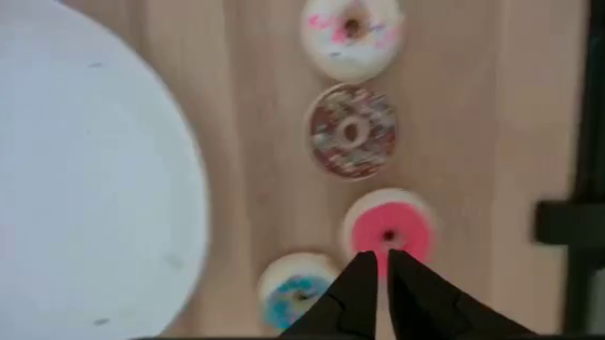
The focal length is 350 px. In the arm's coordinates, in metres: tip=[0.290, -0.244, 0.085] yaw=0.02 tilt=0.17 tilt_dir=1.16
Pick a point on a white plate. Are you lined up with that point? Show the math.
White plate: at (101, 185)
Going straight down, the gripper lands at: (354, 203)
Offset right in the image ≈ -0.135 m
Offset up in the image ≈ 0.012 m
Image right, in the arm's axes = (cos(yaw), sin(yaw)) = (cos(0.02), sin(0.02)) = (1.000, 0.020)
Image up, in the arm's axes = (-sin(yaw), cos(yaw)) = (-0.020, 1.000)
Move = offset right * image right + offset up * image up = -0.135 * (1.000, 0.020) + 0.012 * (-0.020, 1.000) = (-0.135, 0.009) m
Goal = tip + move = (0.290, -0.244) + (-0.135, 0.009) = (0.155, -0.235) m
Distance to move = sqrt((-0.135)^2 + 0.009^2) = 0.135 m
Lined up (within 0.02 m)? 0.135 >= 0.02, so no
